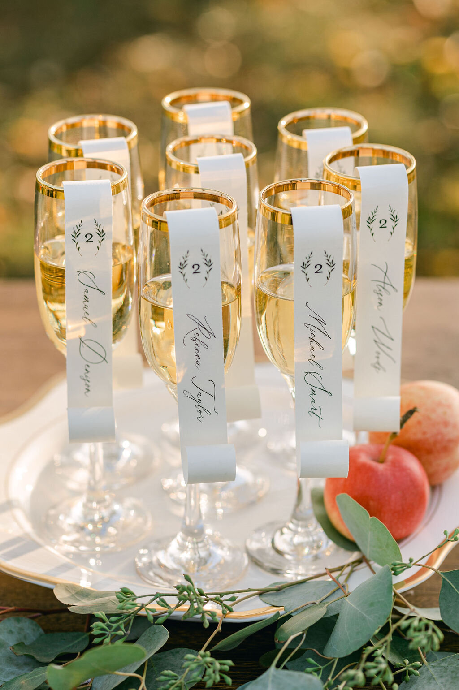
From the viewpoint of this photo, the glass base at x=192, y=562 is 70.1 centimeters away.
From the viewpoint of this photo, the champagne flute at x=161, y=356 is 64.3 centimeters away.
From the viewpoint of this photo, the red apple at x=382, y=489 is 70.2 centimeters away.
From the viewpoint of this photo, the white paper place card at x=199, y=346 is 60.6 centimeters away.
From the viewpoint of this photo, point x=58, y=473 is 80.7 centimeters away.
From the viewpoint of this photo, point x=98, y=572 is 69.0 centimeters away.
